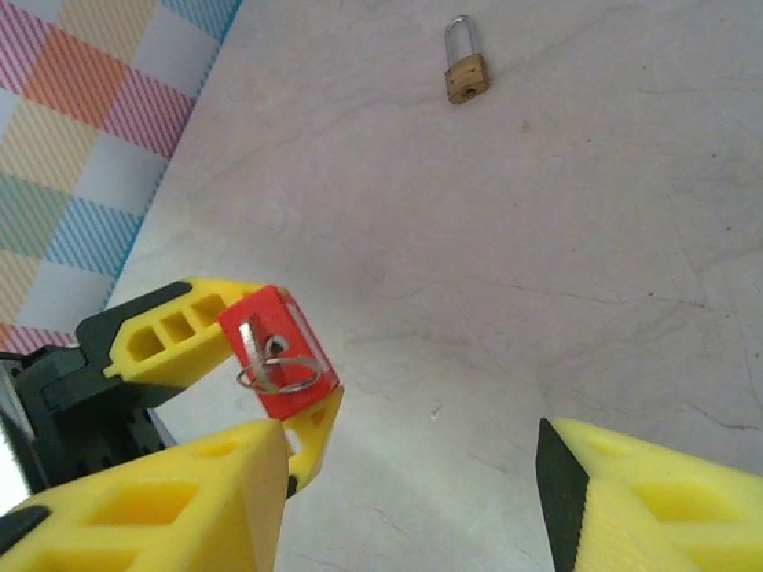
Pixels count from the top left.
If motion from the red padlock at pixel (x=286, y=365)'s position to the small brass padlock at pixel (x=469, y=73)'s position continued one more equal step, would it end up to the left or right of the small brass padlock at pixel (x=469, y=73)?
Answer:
right
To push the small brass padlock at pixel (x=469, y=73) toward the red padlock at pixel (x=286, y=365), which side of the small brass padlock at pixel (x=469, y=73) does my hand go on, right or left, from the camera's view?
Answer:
right
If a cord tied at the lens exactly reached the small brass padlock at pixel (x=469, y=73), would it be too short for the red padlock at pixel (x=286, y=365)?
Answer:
no
